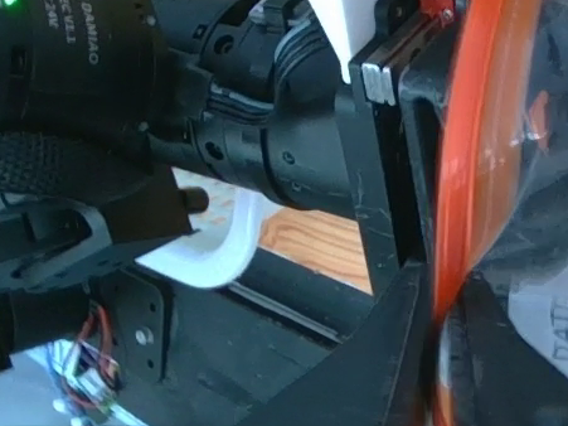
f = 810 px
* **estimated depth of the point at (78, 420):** 25.6 inches
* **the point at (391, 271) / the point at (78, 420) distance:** 20.1 inches
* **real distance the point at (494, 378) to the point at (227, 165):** 5.4 inches
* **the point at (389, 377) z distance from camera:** 3.7 inches
